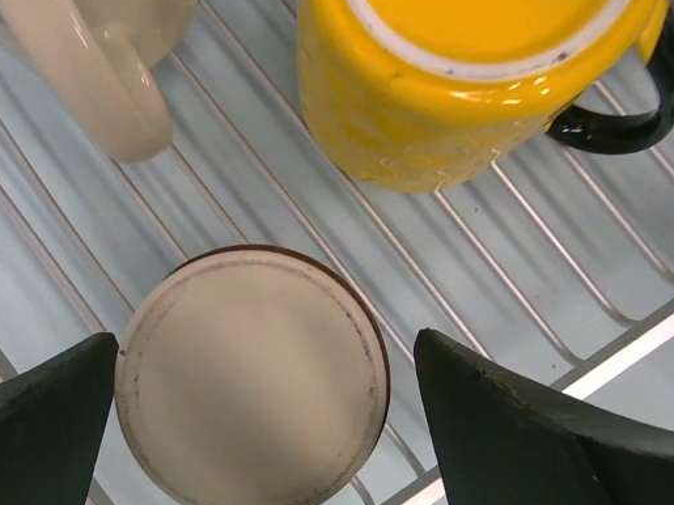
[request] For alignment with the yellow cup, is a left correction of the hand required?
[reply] No
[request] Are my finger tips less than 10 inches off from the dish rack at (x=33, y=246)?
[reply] Yes
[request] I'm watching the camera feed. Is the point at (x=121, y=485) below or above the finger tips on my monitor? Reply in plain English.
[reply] The point at (x=121, y=485) appears below the finger tips in the image.
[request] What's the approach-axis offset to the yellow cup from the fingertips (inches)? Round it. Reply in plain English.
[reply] 1 inch more.
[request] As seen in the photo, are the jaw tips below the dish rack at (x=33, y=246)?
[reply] Yes.
